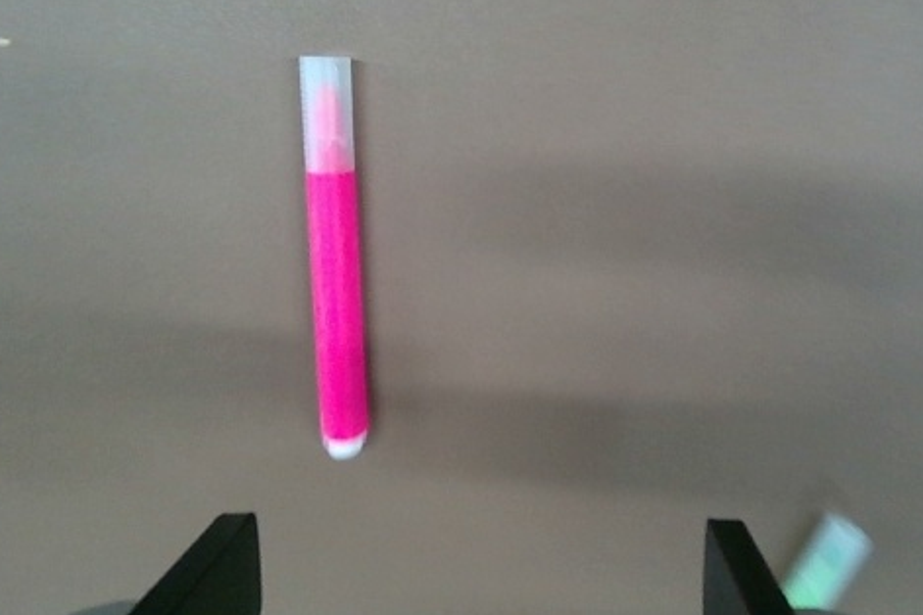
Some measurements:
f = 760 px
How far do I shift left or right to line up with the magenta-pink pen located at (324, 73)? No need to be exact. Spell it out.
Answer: left five centimetres
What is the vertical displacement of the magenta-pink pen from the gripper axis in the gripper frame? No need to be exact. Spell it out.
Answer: up eleven centimetres
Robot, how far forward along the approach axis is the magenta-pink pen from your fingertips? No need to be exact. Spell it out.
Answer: eight centimetres
